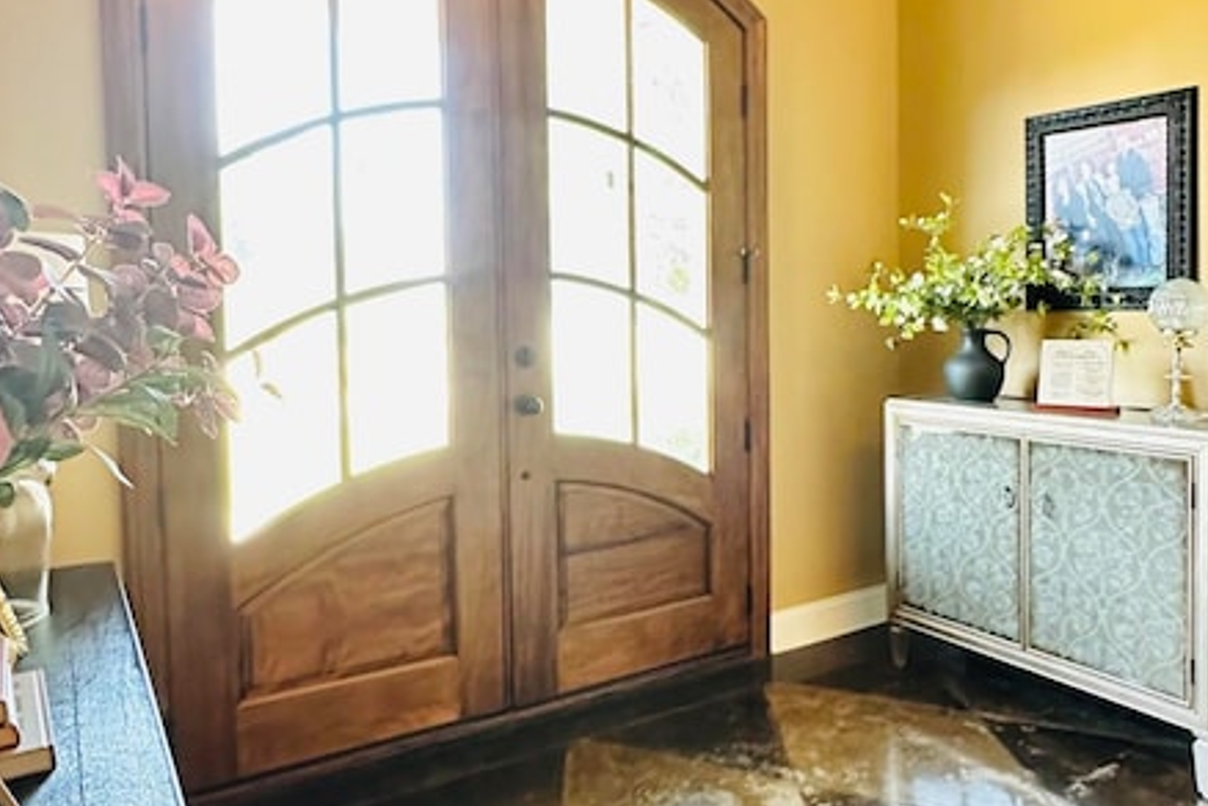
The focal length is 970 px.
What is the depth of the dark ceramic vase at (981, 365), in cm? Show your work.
Endpoints: (976, 327), (976, 403)
Real span ≈ 23.0 cm
Span in pixels = 403 − 327 = 76 px
Distance = focal length × real span ÷ span in pixels = 970 × 23.0 ÷ 76 = 293.6 cm
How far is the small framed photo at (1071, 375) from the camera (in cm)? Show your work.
Endpoints: (1037, 375), (1115, 375)
Real span ≈ 21.8 cm
Span in pixels = 1115 − 1037 = 78 px
Distance = focal length × real span ÷ span in pixels = 970 × 21.8 ÷ 78 = 271.1 cm
